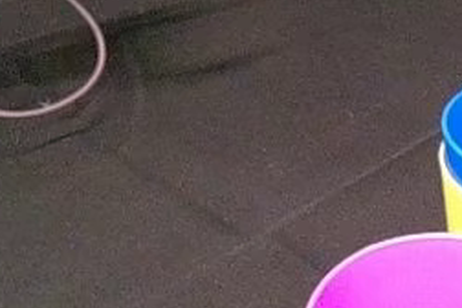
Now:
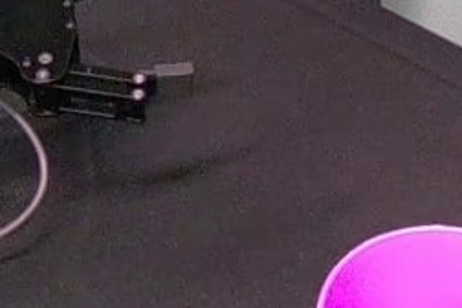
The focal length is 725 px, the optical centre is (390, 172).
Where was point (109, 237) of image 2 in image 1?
[164, 114]
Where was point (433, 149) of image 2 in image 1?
[459, 36]
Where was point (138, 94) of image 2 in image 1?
out of view
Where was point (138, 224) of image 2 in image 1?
[190, 104]
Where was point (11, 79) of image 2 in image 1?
out of view
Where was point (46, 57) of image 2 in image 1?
out of view
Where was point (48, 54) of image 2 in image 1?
out of view
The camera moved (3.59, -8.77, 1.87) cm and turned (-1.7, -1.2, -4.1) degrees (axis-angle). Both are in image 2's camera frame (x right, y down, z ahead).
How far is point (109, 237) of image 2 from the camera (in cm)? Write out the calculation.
Match in image 1: (164, 114)
Lens distortion: small
Without the rotation = (164, 114) rotated by (1.7, 1.2, 4.1) degrees = (185, 77)
Disparity in y = 77 - 237 = -160 px
Pixels from centre = 77 - 172 = -95 px
Depth = (focal length * move down - pixels from centre * move ahead) / disparity = (725 * (-8.77) - (-95) * 1.87) / (-160) = (-6358.25 - (-177.65)) / (-160) = -6180.6 / (-160) = 38.6 cm
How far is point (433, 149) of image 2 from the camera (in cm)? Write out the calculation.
Match in image 1: (459, 36)
Lens distortion: small
Without the rotation = (459, 36) rotated by (1.7, 1.2, 4.1) degrees = (485, 19)
Disparity in y = 19 - 149 = -130 px
Pixels from centre = 19 - 172 = -153 px
Depth = (focal length * move down - pixels from centre * move ahead) / disparity = (725 * (-8.77) - (-153) * 1.87) / (-130) = (-6358.25 - (-286.11)) / (-130) = -6072.14 / (-130) = 46.7 cm
